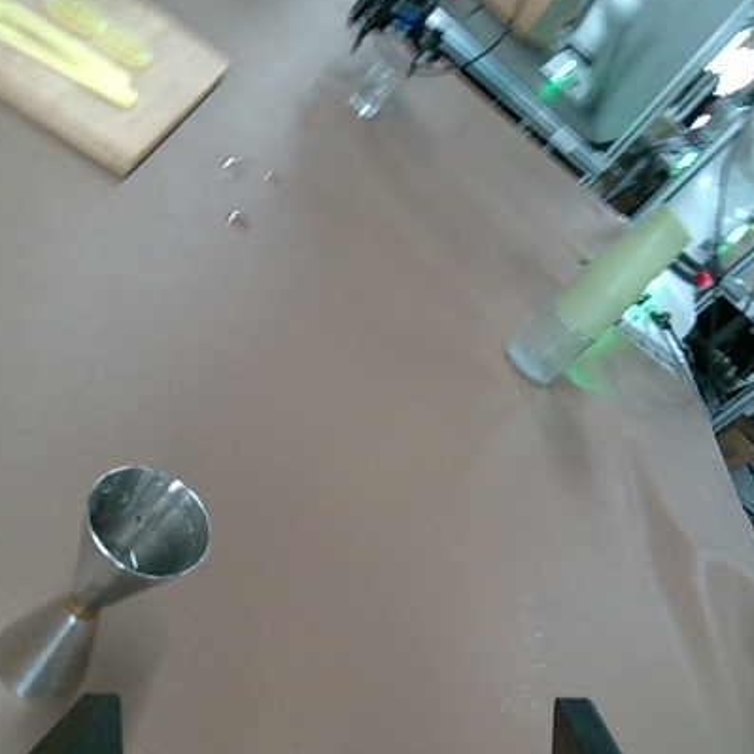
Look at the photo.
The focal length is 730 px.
Question: In the image from the wrist camera, what shift lines the gripper up on the silvery hourglass jigger, in cm? Return JSON. Count right and up as positive.
Answer: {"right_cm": -8.7, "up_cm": 0.1}

